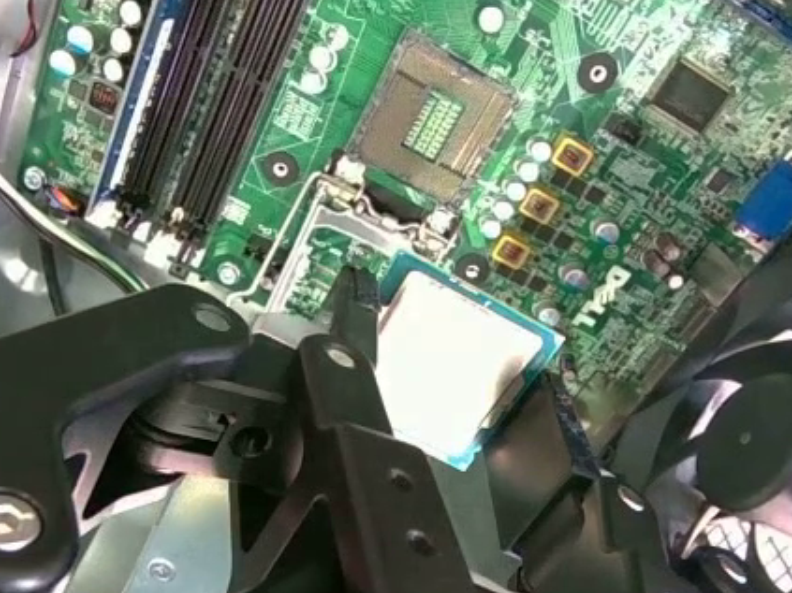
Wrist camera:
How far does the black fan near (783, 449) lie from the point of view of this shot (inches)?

6.8 in

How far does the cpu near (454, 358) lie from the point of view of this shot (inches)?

5.8 in

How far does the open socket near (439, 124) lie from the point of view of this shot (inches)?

9.4 in

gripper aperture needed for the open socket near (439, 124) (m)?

0.041 m

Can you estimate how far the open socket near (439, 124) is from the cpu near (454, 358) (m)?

0.122 m

